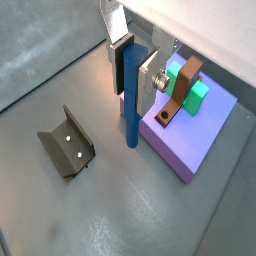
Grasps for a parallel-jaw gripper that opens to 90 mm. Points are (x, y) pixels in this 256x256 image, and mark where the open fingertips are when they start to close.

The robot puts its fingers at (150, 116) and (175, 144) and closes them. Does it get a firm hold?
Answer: No

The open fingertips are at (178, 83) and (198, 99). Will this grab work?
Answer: No

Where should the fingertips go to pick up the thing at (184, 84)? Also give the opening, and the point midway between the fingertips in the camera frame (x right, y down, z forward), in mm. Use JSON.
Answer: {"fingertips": [[174, 76], [207, 101]], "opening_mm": 87, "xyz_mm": [155, -70, 370]}

